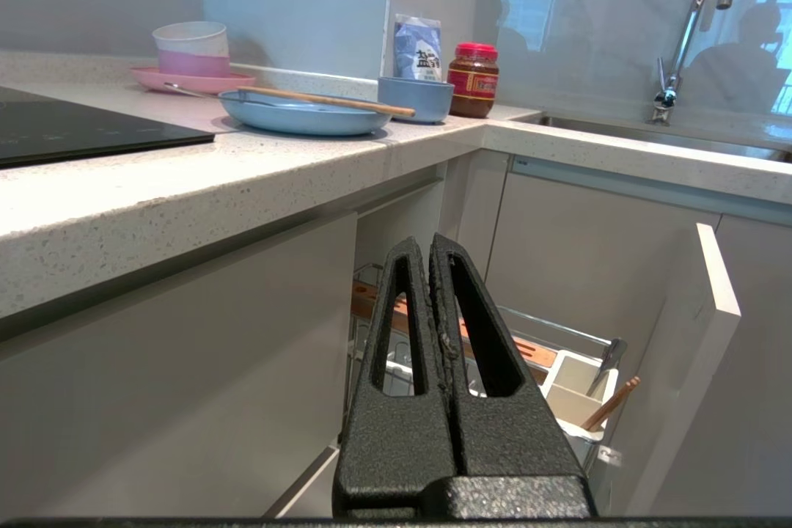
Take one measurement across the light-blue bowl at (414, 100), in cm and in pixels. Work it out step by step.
Physical span ≈ 10.5 cm
Edges: (377, 96), (450, 104)
Apparent span = √((450 - 377)² + (104 - 96)²) = 73 px
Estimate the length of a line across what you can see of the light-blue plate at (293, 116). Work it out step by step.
Physical span ≈ 16.1 cm
Edges: (223, 105), (377, 129)
Apparent span = √((377 - 223)² + (129 - 105)²) = 156 px
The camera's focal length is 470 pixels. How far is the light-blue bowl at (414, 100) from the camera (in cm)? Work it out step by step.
Depth = focal length · physical span / apparent span = 470 · 10.5 / 73 = 67.6 cm
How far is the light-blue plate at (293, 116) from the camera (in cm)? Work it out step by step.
Depth = focal length · physical span / apparent span = 470 · 16.1 / 156 = 48.5 cm
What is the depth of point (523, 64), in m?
1.21
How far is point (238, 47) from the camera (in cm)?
92.7
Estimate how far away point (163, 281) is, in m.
0.33
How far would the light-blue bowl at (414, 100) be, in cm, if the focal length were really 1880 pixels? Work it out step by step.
Depth = focal length · physical span / apparent span = 1880 · 10.5 / 73 = 270.4 cm
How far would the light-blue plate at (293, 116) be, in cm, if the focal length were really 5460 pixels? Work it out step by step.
Depth = focal length · physical span / apparent span = 5460 · 16.1 / 156 = 563.5 cm
